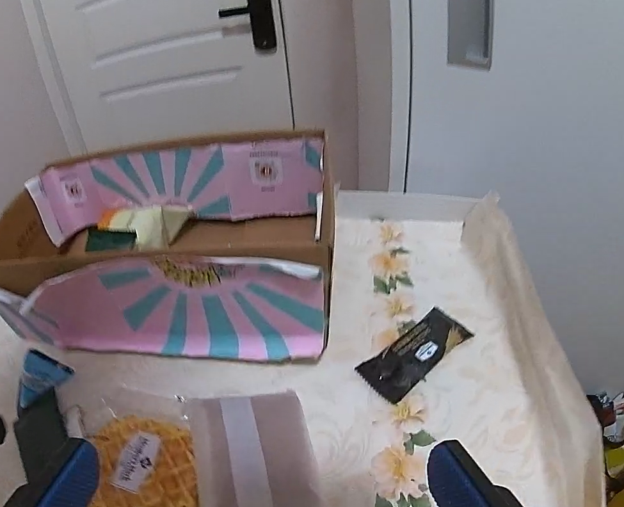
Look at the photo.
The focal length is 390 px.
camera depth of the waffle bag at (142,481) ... 179 millimeters
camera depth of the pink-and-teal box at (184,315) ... 263 millimeters
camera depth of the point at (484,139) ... 378 millimeters
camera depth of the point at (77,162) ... 365 millimeters
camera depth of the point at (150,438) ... 204 millimeters
